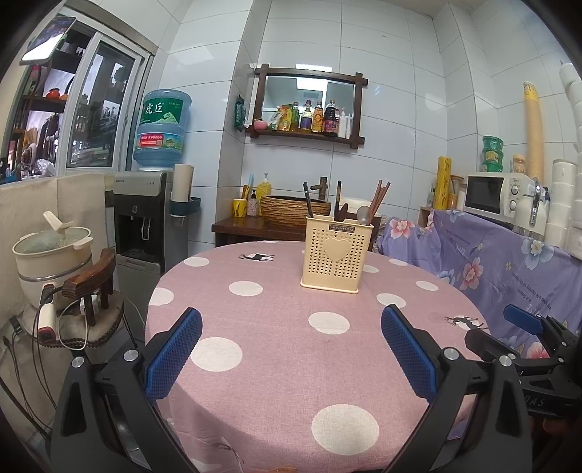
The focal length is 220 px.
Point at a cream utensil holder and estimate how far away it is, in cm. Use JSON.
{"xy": [336, 247], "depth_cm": 46.2}
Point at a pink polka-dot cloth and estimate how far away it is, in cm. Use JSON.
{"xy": [291, 375], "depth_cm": 24.2}
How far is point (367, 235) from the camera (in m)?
0.445
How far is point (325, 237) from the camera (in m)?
0.460
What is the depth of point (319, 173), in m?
1.416
